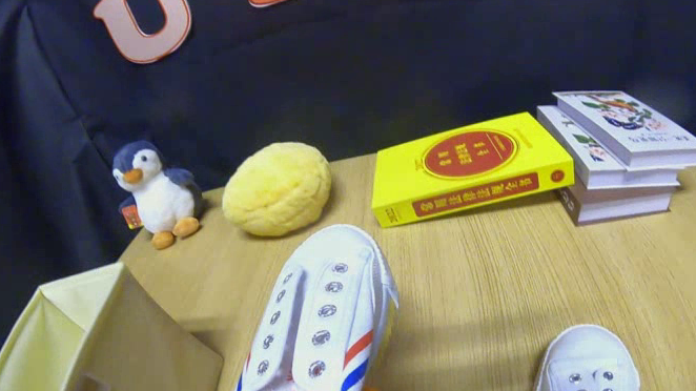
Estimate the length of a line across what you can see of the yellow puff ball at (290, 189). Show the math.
Real size ≈ 15.4 cm
Edges: (224, 189), (331, 189)
Size in pixels = 331 - 224 = 107 px
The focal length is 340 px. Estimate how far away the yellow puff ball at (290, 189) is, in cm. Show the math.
Distance from the camera = focal length * real size / size in pixels = 340 * 15.4 / 107 = 48.9 cm
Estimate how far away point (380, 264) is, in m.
0.176
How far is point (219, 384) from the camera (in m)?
0.332
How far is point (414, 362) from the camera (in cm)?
29.5
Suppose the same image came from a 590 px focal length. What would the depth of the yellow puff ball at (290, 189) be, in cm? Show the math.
Distance from the camera = focal length * real size / size in pixels = 590 * 15.4 / 107 = 84.9 cm
